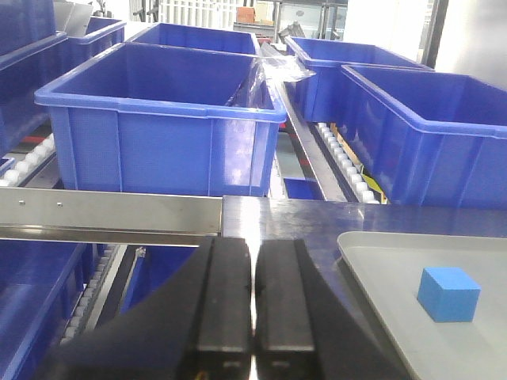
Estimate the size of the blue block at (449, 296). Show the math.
Physical size ≈ 4.6 cm
Edge pixels: (449, 267), (449, 321)
Apparent size = 321 - 267 = 54 px
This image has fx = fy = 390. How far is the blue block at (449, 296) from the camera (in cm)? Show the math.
Distance from the camera = focal length × physical size / apparent size = 390 × 4.6 / 54 = 33.2 cm
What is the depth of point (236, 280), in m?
0.097
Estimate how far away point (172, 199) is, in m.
0.605
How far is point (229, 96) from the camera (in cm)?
98.5
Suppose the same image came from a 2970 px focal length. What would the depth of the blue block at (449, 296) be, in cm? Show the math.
Distance from the camera = focal length × physical size / apparent size = 2970 × 4.6 / 54 = 253.0 cm
